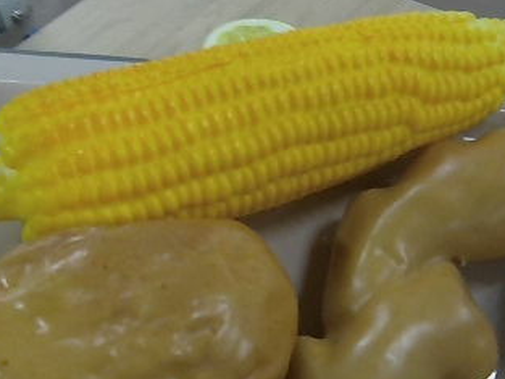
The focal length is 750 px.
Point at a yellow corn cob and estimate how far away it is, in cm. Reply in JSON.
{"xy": [236, 129], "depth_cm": 19.1}
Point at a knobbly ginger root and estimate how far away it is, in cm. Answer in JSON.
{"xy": [407, 334], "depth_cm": 18.1}
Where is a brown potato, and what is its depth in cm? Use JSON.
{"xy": [107, 350], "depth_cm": 15.3}
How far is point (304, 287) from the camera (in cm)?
21.9
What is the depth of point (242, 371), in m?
0.157
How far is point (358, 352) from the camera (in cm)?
17.9
